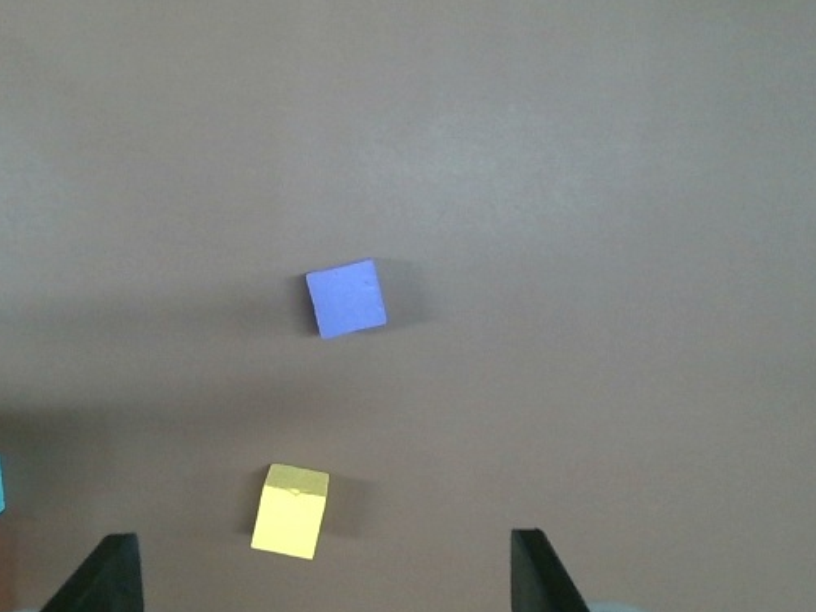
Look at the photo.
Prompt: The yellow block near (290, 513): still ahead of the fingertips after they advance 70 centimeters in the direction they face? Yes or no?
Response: no

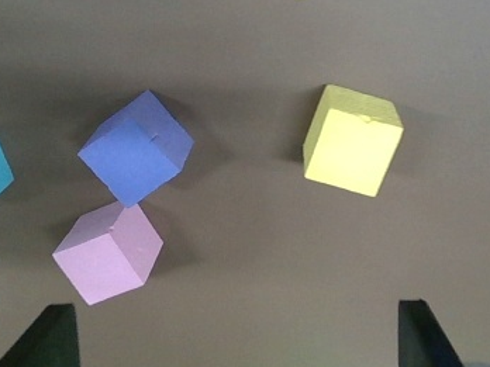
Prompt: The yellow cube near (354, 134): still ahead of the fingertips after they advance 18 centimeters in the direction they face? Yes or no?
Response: yes

